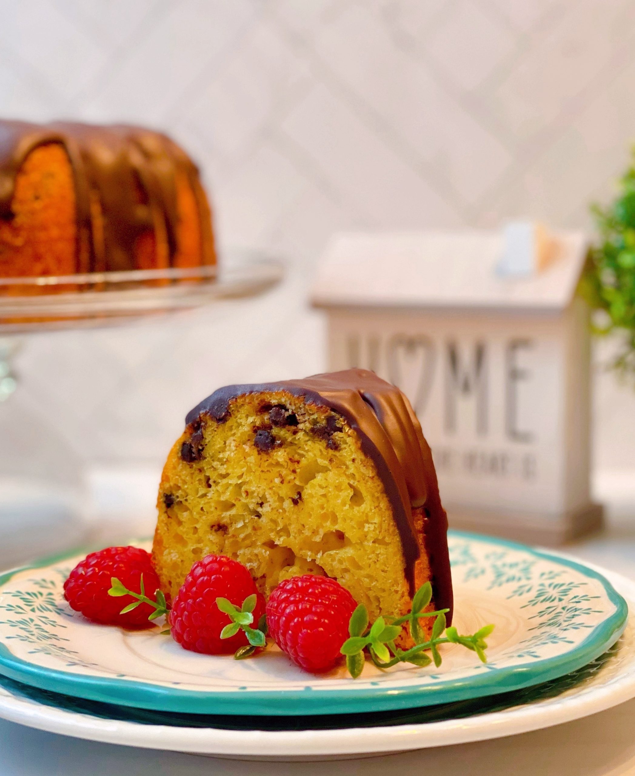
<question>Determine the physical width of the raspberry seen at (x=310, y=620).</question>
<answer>22 mm</answer>
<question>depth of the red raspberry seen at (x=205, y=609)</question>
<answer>406 mm</answer>
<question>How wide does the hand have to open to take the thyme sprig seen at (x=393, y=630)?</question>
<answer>18 mm</answer>
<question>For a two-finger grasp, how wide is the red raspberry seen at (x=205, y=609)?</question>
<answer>23 mm</answer>
